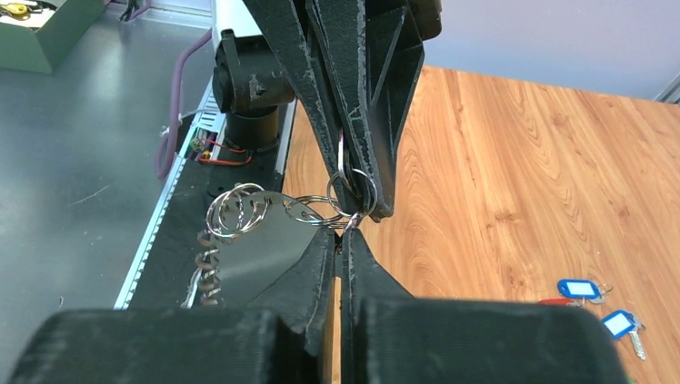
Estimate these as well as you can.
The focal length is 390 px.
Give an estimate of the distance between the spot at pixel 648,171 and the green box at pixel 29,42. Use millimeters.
892 millimeters
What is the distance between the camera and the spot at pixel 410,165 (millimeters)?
527 millimeters
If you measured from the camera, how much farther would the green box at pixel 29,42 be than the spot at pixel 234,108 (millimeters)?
90 millimeters
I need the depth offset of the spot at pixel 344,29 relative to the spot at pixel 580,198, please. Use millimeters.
-413 millimeters
